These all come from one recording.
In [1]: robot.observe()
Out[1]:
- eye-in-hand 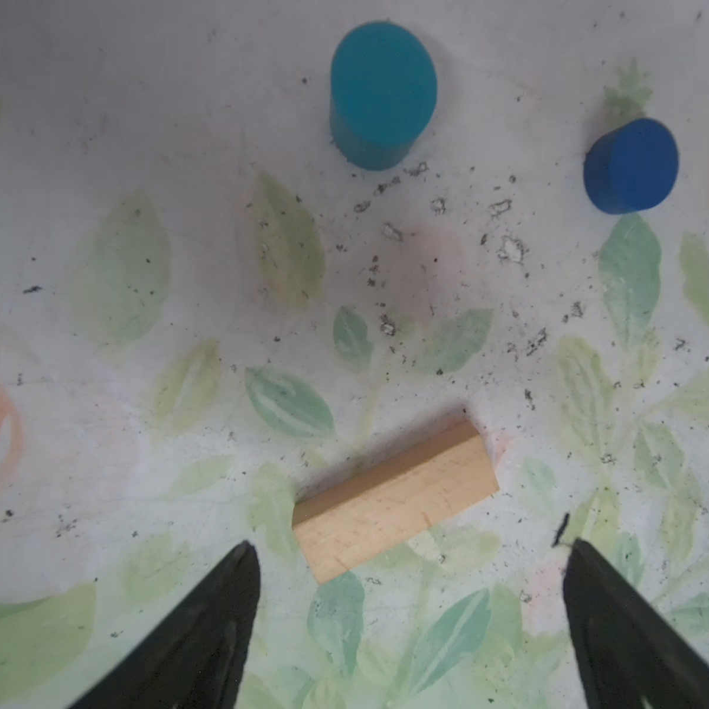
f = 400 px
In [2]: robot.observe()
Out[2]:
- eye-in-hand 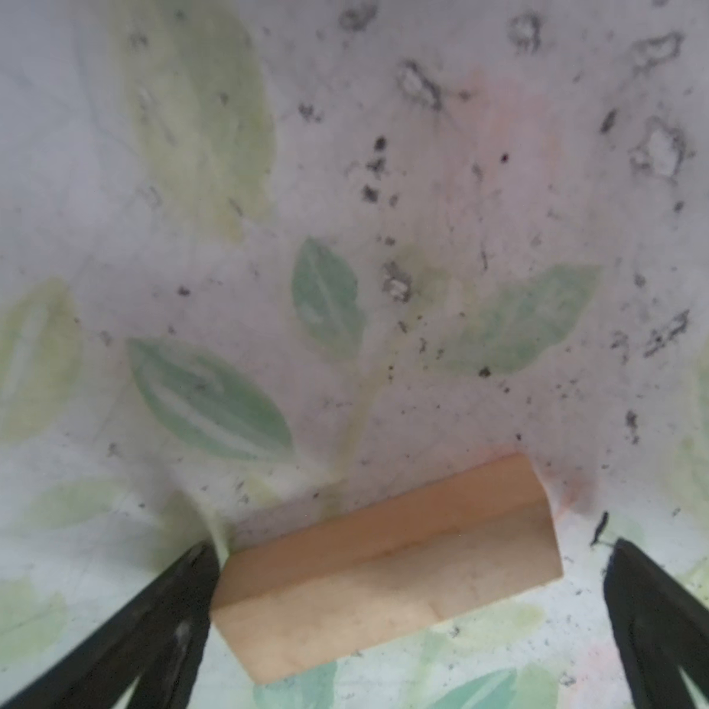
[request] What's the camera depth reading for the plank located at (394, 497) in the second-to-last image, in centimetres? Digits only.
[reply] 14.7
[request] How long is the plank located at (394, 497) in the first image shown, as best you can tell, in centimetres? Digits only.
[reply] 7.5
